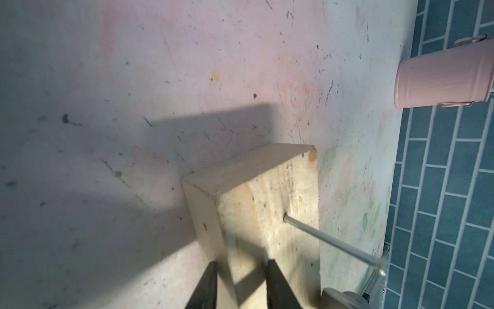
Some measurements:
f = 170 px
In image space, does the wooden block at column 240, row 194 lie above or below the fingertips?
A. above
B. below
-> A. above
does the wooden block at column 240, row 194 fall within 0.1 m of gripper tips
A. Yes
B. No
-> A. Yes
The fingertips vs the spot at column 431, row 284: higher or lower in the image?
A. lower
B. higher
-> B. higher
